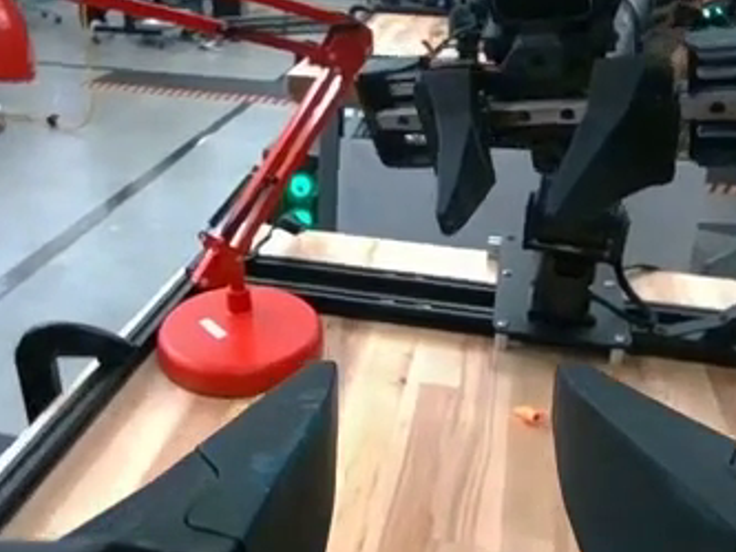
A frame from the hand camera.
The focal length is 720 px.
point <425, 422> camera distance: 58 cm
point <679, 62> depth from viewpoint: 28 cm
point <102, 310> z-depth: 240 cm
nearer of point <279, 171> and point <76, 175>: point <279, 171>
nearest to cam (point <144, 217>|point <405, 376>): point <405, 376>
